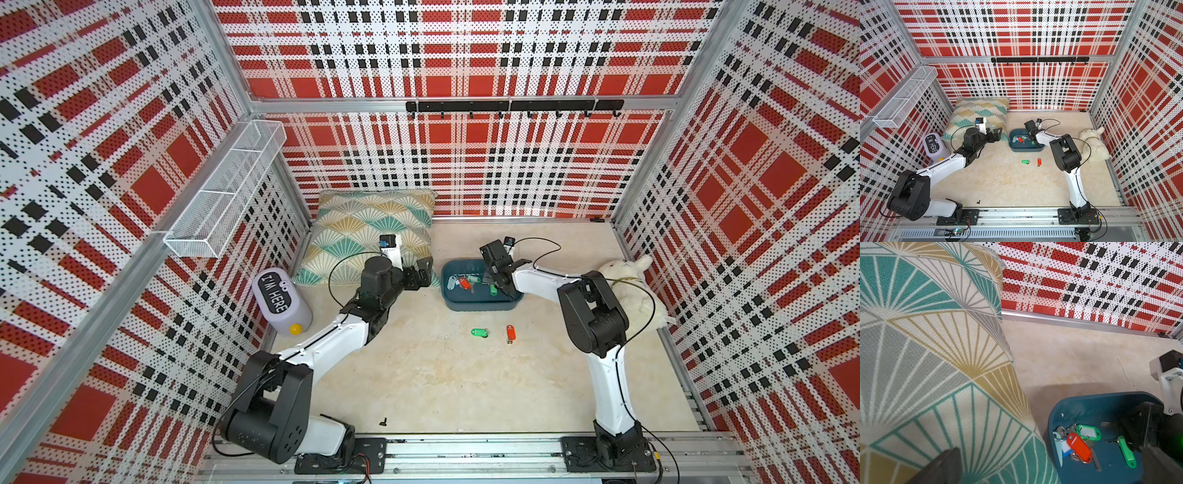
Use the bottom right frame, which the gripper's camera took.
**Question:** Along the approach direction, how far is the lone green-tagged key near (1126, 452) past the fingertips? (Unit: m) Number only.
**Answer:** 0.160

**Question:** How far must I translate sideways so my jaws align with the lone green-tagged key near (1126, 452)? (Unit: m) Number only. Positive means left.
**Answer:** -0.130

